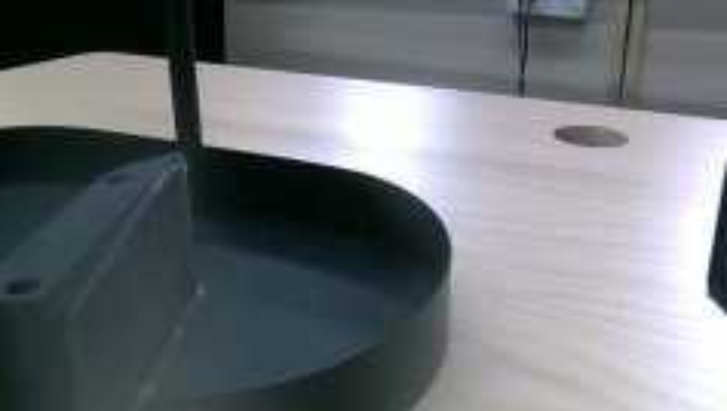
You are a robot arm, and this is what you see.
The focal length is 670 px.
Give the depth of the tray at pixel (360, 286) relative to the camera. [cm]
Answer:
Approximately 25.7 cm.
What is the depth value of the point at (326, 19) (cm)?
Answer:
162.7 cm, roughly.
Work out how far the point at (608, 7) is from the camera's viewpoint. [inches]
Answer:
It's roughly 53.8 in from the lens.
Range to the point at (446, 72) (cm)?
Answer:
Somewhere near 156.5 cm.
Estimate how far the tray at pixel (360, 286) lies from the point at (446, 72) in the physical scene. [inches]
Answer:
Approximately 53.9 in.
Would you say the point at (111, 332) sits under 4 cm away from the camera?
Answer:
no
